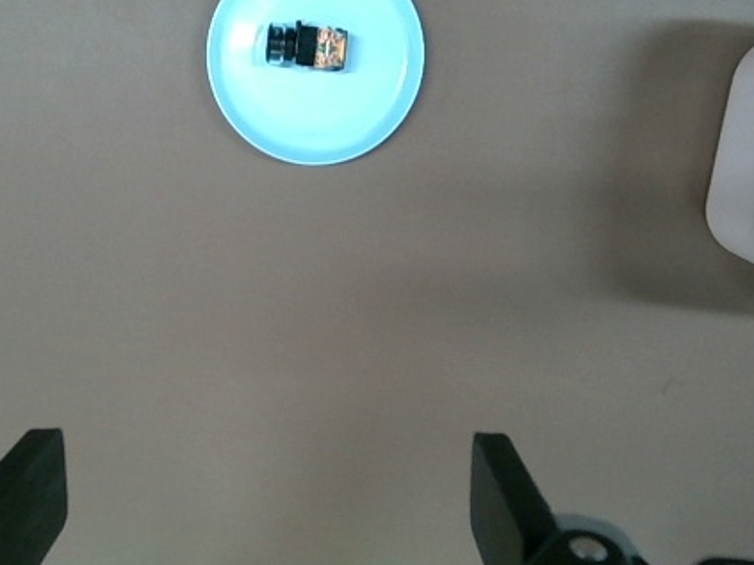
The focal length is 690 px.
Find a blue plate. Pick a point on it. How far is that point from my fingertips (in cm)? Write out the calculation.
Where the fingertips would meet: pixel (268, 470), depth ~ 16.4 cm
Blue plate: pixel (303, 116), depth ~ 61.2 cm
Ahead = object depth - fingertip depth = 61.2 - 16.4 = 44.8 cm
Right of the fingertips ~ 0.3 cm
Down from the fingertips ~ -14.4 cm
Straight-line distance = sqrt(ahead**2 + right**2 + down**2) = sqrt(44.8**2 + 0.3**2 + (-14.4)**2) = 47.1 cm
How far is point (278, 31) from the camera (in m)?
0.586
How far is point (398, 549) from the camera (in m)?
0.688
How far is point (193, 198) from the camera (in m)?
0.632
